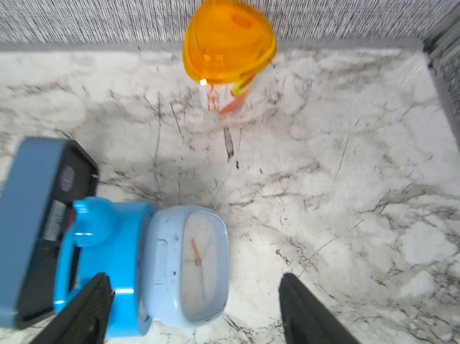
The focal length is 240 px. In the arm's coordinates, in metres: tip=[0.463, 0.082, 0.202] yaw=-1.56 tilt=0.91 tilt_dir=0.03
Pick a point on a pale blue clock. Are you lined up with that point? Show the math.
Pale blue clock: pixel (184, 260)
Going straight down, the gripper lands at: (204, 283)
Gap right in the picture ≈ -0.016 m
Gap up in the picture ≈ 0.016 m
Picture right, in the arm's axes = (cos(yaw), sin(yaw)) = (cos(-1.56), sin(-1.56)) = (0.011, -1.000)
Picture up, in the arm's axes = (-sin(yaw), cos(yaw)) = (1.000, 0.011)
Move = gap right × picture right + gap up × picture up = -0.016 × (0.011, -1.000) + 0.016 × (1.000, 0.011) = (0.016, 0.016) m
New position = tip + move = (0.463, 0.082) + (0.016, 0.016) = (0.479, 0.098) m
Length of the move = √(0.016² + 0.016²) = 0.023 m
Lined up (within 0.02 m)? 0.023 ≥ 0.02, so no
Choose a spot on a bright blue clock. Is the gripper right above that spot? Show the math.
Bright blue clock: pixel (107, 238)
Going straight down, the gripper lands at: (204, 283)
Gap right in the picture ≈ -0.072 m
Gap up in the picture ≈ 0.030 m
Picture right, in the arm's axes = (cos(yaw), sin(yaw)) = (cos(-1.56), sin(-1.56)) = (0.011, -1.000)
Picture up, in the arm's axes = (-sin(yaw), cos(yaw)) = (1.000, 0.011)
Move = gap right × picture right + gap up × picture up = -0.072 × (0.011, -1.000) + 0.030 × (1.000, 0.011) = (0.029, 0.072) m
New position = tip + move = (0.463, 0.082) + (0.029, 0.072) = (0.492, 0.154) m
Length of the move = √(0.029² + 0.072²) = 0.078 m
Lined up (within 0.02 m)? 0.078 ≥ 0.02, so no
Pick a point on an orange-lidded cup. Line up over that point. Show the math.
Orange-lidded cup: pixel (228, 43)
Going straight down, the gripper lands at: (204, 283)
Gap right in the picture ≈ 0.026 m
Gap up in the picture ≈ 0.203 m
Picture right, in the arm's axes = (cos(yaw), sin(yaw)) = (cos(-1.56), sin(-1.56)) = (0.011, -1.000)
Picture up, in the arm's axes = (-sin(yaw), cos(yaw)) = (1.000, 0.011)
Move = gap right × picture right + gap up × picture up = 0.026 × (0.011, -1.000) + 0.203 × (1.000, 0.011) = (0.203, -0.024) m
New position = tip + move = (0.463, 0.082) + (0.203, -0.024) = (0.666, 0.058) m
Length of the move = √(0.203² + (-0.024)²) = 0.204 m
Lined up already (within 0.02 m)? 0.204 ≥ 0.02, so no
